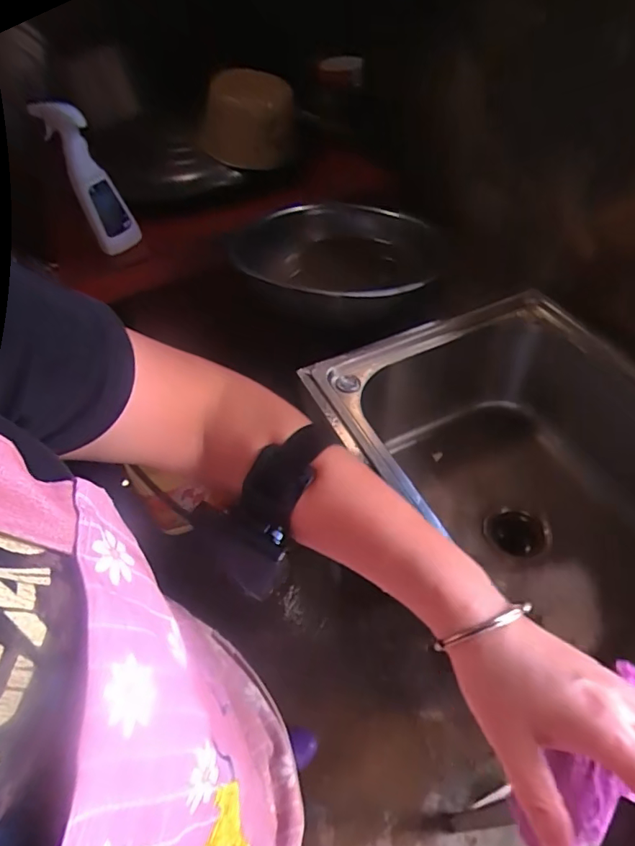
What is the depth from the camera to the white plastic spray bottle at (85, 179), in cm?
94.6
